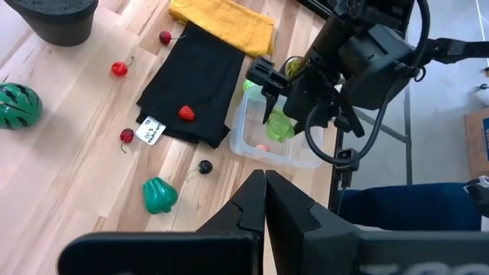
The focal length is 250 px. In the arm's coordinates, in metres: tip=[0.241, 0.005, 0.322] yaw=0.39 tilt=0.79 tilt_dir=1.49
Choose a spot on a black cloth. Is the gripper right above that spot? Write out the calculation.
Black cloth: pixel (194, 80)
Going straight down, the gripper lands at: (166, 215)
Gap right in the picture ≈ 0.027 m
Gap up in the picture ≈ 0.254 m
Picture right, in the arm's axes = (cos(yaw), sin(yaw)) = (cos(0.39), sin(0.39)) = (0.925, 0.380)
Picture up, in the arm's axes = (-sin(yaw), cos(yaw)) = (-0.380, 0.925)
Move = gap right × picture right + gap up × picture up = 0.027 × (0.925, 0.380) + 0.254 × (-0.380, 0.925) = (-0.072, 0.245) m
Target = tip + move = (0.241, 0.005) + (-0.072, 0.245) = (0.169, 0.250) m
Distance to move = √((-0.072)² + 0.245²) = 0.255 m
Lined up (within 0.02 m)? 0.255 ≥ 0.02, so no
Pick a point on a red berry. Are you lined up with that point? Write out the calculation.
Red berry: pixel (186, 113)
Going straight down, the gripper lands at: (166, 215)
Gap right in the picture ≈ 0.014 m
Gap up in the picture ≈ 0.176 m
Picture right, in the arm's axes = (cos(yaw), sin(yaw)) = (cos(0.39), sin(0.39)) = (0.925, 0.380)
Picture up, in the arm's axes = (-sin(yaw), cos(yaw)) = (-0.380, 0.925)
Move = gap right × picture right + gap up × picture up = 0.014 × (0.925, 0.380) + 0.176 × (-0.380, 0.925) = (-0.054, 0.168) m
Target = tip + move = (0.241, 0.005) + (-0.054, 0.168) = (0.187, 0.173) m
Distance to move = √((-0.054)² + 0.168²) = 0.176 m
Lined up (within 0.02 m)? 0.176 ≥ 0.02, so no
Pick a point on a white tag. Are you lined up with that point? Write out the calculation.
White tag: pixel (151, 128)
Going straight down, the gripper lands at: (166, 215)
Gap right in the picture ≈ -0.039 m
Gap up in the picture ≈ 0.144 m
Picture right, in the arm's axes = (cos(yaw), sin(yaw)) = (cos(0.39), sin(0.39)) = (0.925, 0.380)
Picture up, in the arm's axes = (-sin(yaw), cos(yaw)) = (-0.380, 0.925)
Move = gap right × picture right + gap up × picture up = -0.039 × (0.925, 0.380) + 0.144 × (-0.380, 0.925) = (-0.091, 0.118) m
Target = tip + move = (0.241, 0.005) + (-0.091, 0.118) = (0.150, 0.123) m
Distance to move = √((-0.091)² + 0.118²) = 0.149 m
Lined up (within 0.02 m)? 0.149 ≥ 0.02, so no
